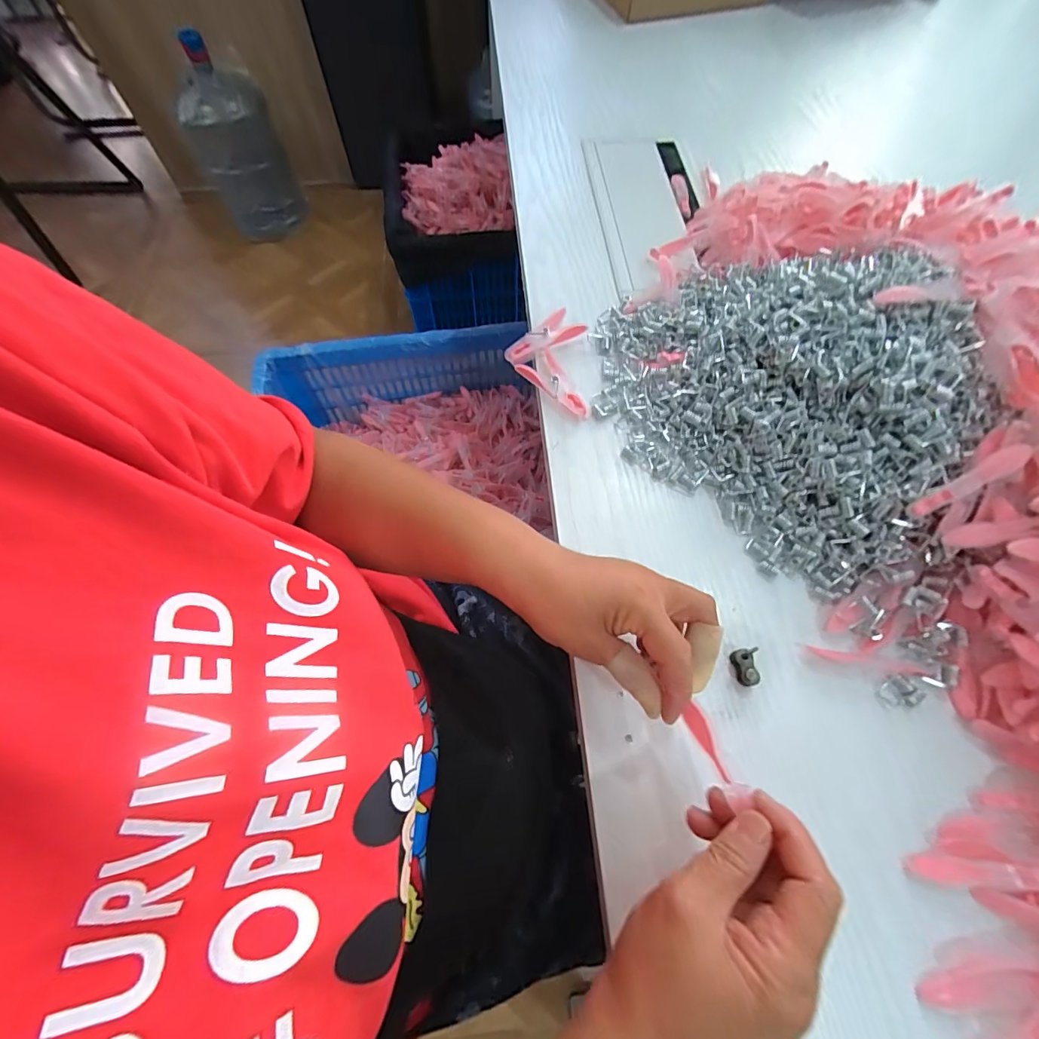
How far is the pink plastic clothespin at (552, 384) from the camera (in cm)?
41.2
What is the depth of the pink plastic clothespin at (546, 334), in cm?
43.5
